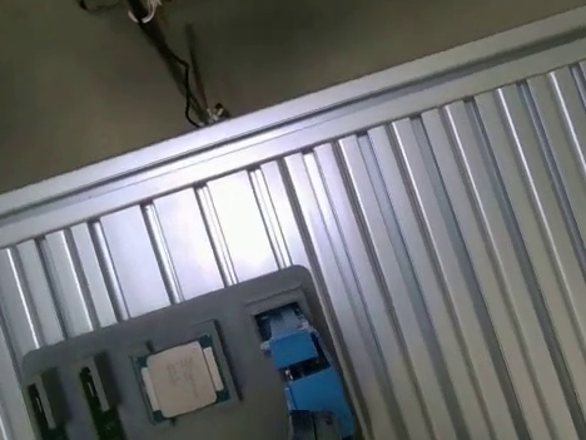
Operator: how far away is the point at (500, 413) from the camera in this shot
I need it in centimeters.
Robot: The point at (500, 413) has a depth from the camera of 33.6cm.
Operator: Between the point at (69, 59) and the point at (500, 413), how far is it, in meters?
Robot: A straight line from the point at (500, 413) to the point at (69, 59) would be 1.231m long.
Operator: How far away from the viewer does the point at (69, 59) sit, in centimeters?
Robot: The camera sees the point at (69, 59) at a depth of 120.3cm.
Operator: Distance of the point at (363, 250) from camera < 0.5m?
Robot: Yep
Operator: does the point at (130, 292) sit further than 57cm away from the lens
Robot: Nope
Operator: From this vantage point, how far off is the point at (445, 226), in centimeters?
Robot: From where the picture was taken, the point at (445, 226) is about 34.6cm away.
